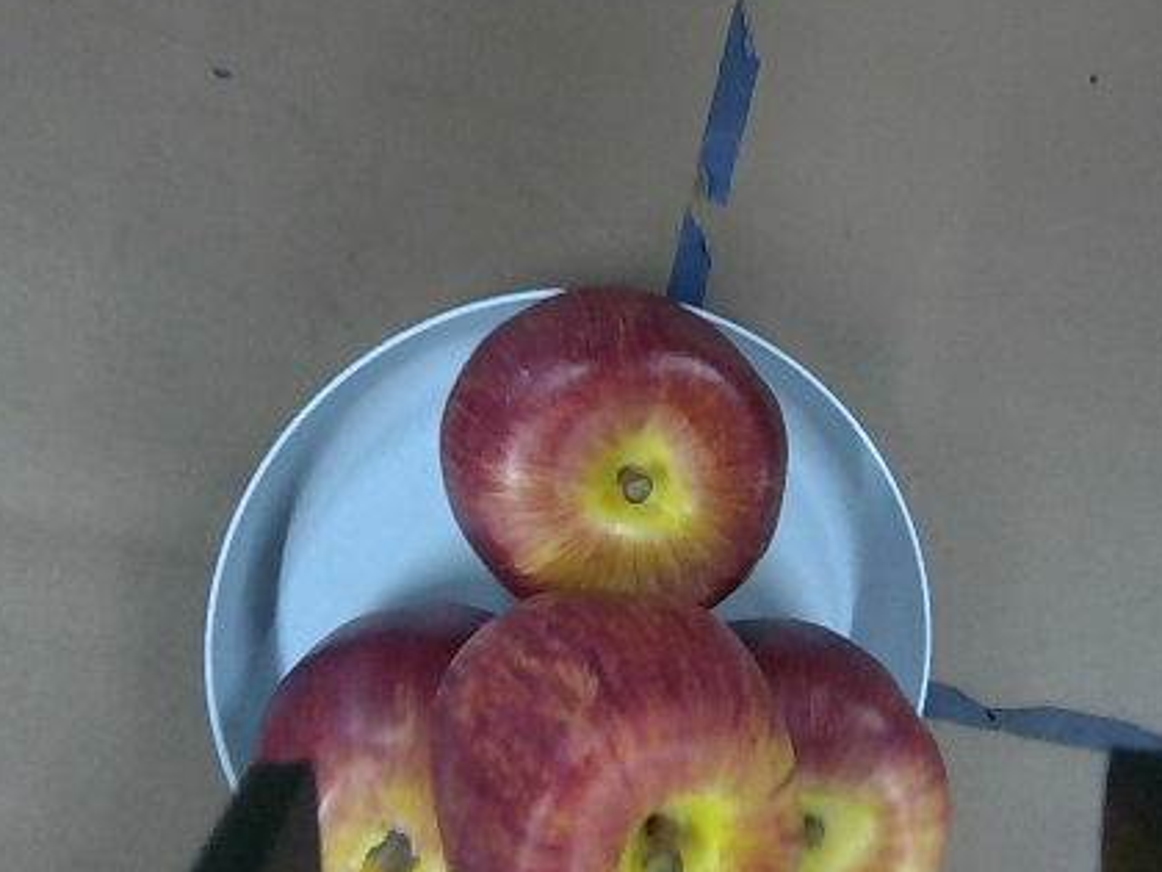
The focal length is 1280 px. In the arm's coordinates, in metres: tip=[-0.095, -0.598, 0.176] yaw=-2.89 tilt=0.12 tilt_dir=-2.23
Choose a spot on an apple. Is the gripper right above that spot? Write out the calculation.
Apple: at (612, 754)
Going straight down, the gripper lands at: (648, 651)
Offset right in the picture ≈ -0.008 m
Offset up in the picture ≈ -0.014 m
Picture right, in the arm's axes = (cos(yaw), sin(yaw)) = (cos(-2.89), sin(-2.89)) = (-0.969, -0.249)
Picture up, in the arm's axes = (-sin(yaw), cos(yaw)) = (0.249, -0.969)
Move = offset right × picture right + offset up × picture up = -0.008 × (-0.969, -0.249) + (-0.014) × (0.249, -0.969) = (0.004, 0.016) m
New position = tip + move = (-0.095, -0.598) + (0.004, 0.016) = (-0.091, -0.582) m
Length of the move = √(0.004² + 0.016²) = 0.016 m
Lined up (within 0.02 m)? 0.016 < 0.02, so yes
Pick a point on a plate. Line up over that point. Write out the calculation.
Plate: at (341, 532)
Going straight down, the gripper lands at: (648, 651)
Offset right in the picture ≈ -0.066 m
Offset up in the picture ≈ 0.001 m
Picture right, in the arm's axes = (cos(yaw), sin(yaw)) = (cos(-2.89), sin(-2.89)) = (-0.969, -0.249)
Picture up, in the arm's axes = (-sin(yaw), cos(yaw)) = (0.249, -0.969)
Move = offset right × picture right + offset up × picture up = -0.066 × (-0.969, -0.249) + 0.001 × (0.249, -0.969) = (0.064, 0.015) m
New position = tip + move = (-0.095, -0.598) + (0.064, 0.015) = (-0.031, -0.583) m
Length of the move = √(0.064² + 0.015²) = 0.066 m
Lined up already (within 0.02 m)? 0.066 ≥ 0.02, so no
